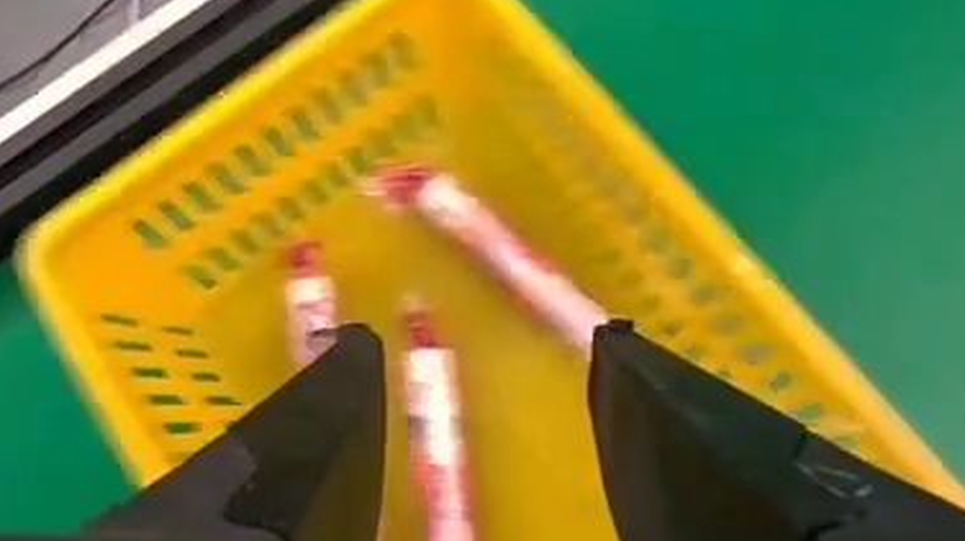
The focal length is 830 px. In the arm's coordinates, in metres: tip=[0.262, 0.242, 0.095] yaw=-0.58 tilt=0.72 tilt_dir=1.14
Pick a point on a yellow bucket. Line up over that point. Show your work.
Yellow bucket: at (232, 183)
Going straight down, the gripper lands at: (511, 437)
Error right in the image ≈ -0.059 m
Error up in the image ≈ 0.052 m
Image right, in the arm's axes = (cos(yaw), sin(yaw)) = (cos(-0.58), sin(-0.58)) = (0.836, -0.548)
Image up, in the arm's axes = (-sin(yaw), cos(yaw)) = (0.548, 0.836)
Move = error right × image right + error up × image up = -0.059 × (0.836, -0.548) + 0.052 × (0.548, 0.836) = (-0.021, 0.076) m
Target = tip + move = (0.262, 0.242) + (-0.021, 0.076) = (0.241, 0.318) m
Distance to move = √((-0.021)² + 0.076²) = 0.079 m
Lined up before moving (within 0.02 m)? 0.079 ≥ 0.02, so no
